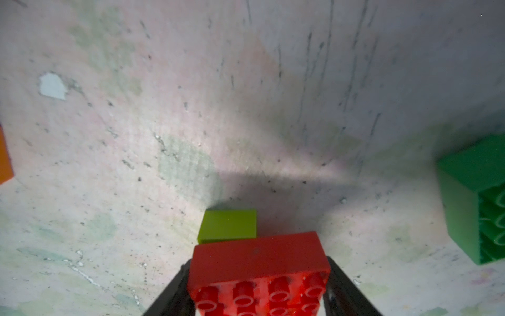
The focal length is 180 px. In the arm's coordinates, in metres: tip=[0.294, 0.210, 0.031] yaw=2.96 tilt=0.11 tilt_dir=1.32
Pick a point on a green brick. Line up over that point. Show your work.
Green brick: pixel (227, 224)
Where the gripper would land: (256, 264)
Error right in the picture ≈ -0.016 m
Error up in the picture ≈ 0.014 m
Picture right, in the arm's axes = (cos(yaw), sin(yaw)) = (cos(2.96), sin(2.96)) = (-0.984, 0.181)
Picture up, in the arm's axes = (-sin(yaw), cos(yaw)) = (-0.181, -0.984)
Move = error right × picture right + error up × picture up = -0.016 × (-0.984, 0.181) + 0.014 × (-0.181, -0.984) = (0.013, -0.017) m
Goal = tip + move = (0.294, 0.210) + (0.013, -0.017) = (0.307, 0.193) m
Length of the move = √(0.013² + (-0.017)²) = 0.021 m
Lined up already (within 0.02 m)? 0.021 ≥ 0.02, so no
